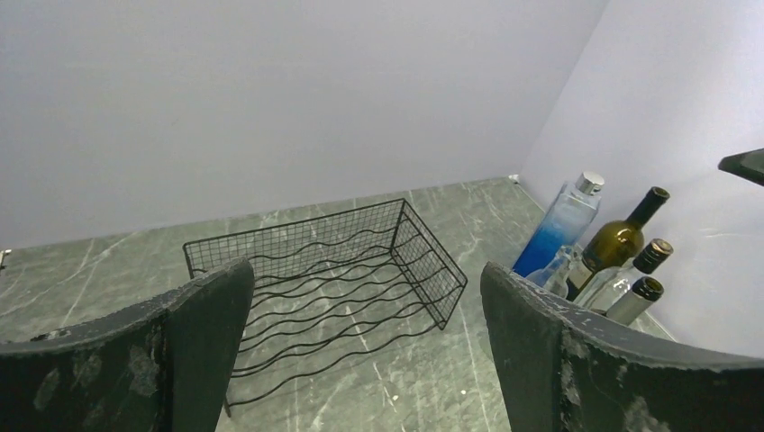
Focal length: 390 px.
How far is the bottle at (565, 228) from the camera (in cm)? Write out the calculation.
Physical size ~ 5.9 cm
Endpoints: (545, 216), (579, 237)
Size in the image = sqrt((579 - 545)**2 + (237 - 216)**2) = 40 px
Depth = focal length * physical size / size in the image = 390 * 5.9 / 40 = 57.5 cm
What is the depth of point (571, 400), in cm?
8.0
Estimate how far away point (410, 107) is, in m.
0.811
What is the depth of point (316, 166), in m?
0.811
